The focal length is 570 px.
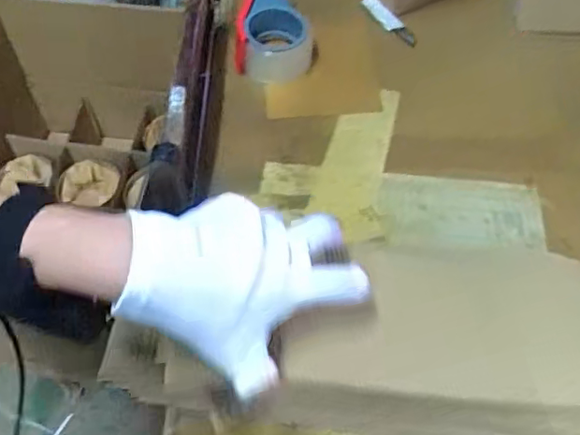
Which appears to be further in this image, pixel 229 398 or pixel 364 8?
pixel 364 8

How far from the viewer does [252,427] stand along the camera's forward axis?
501mm

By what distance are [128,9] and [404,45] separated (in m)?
0.44

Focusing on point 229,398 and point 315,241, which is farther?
point 229,398

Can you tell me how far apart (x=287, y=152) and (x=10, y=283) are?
15.71 inches

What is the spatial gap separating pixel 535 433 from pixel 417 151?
0.32 meters

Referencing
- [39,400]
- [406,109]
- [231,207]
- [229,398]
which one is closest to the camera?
[231,207]

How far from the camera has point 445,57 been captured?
0.73 meters

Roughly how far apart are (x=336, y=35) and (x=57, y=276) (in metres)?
0.57

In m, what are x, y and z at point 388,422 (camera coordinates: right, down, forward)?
(0.077, 0.162, 0.472)

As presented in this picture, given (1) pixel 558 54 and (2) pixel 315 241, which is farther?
(1) pixel 558 54

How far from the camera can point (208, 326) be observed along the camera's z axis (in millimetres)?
340

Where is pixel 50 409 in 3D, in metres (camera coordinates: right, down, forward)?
(-0.545, 0.434, 1.286)

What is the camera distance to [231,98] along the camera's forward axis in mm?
718

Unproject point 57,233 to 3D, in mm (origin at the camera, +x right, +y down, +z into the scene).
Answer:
(-132, 9, 315)

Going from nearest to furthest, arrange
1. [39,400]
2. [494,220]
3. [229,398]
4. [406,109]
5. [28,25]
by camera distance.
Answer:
[229,398], [494,220], [406,109], [28,25], [39,400]

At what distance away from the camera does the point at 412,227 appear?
0.62m

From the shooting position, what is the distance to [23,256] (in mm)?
304

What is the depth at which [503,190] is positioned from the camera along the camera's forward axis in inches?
25.17

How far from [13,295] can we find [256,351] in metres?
0.15

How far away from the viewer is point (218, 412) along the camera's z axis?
50.8 cm

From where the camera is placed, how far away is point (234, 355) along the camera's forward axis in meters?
0.35

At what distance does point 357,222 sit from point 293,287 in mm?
269
